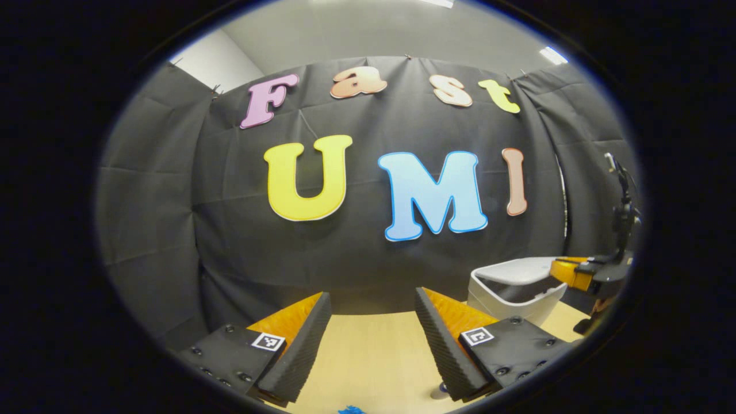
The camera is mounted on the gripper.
Prompt: I'd like to know the distance between the surface at [467, 165] and the surface at [422, 102]. Report lengths in mm. Roughly is fine. Answer in JSON.
Response: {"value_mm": 288}

Prompt: Depth of the surface at [500, 232] from the viewer, in mm? Roughly is fine. Answer in JSON.
Response: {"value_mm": 481}

Prompt: Work out how far the surface at [422, 102] is from the camera's viewpoint. Report lengths in mm. Roughly is fine. Answer in JSON.
Response: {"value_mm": 506}

Prompt: how far the surface at [325, 94] from the surface at [500, 232]
Report lengths in mm. Roughly is fine. Answer in JSON.
Response: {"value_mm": 803}

Prompt: distance camera the surface at [359, 102]
Report lengths in mm. Roughly is fine. Answer in JSON.
Response: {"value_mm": 515}

Prompt: Measure how far the surface at [436, 232] and the surface at [359, 102] are from each other. Report lengths in mm. Roughly is fine. Answer in JSON.
Response: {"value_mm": 533}

Prompt: What's the camera's distance to the surface at [467, 165], in mm? Roughly is fine. Answer in JSON.
Response: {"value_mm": 496}

Prompt: depth from camera for the surface at [407, 179]
Report lengths in mm. Roughly is fine. Answer in JSON.
Response: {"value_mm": 505}

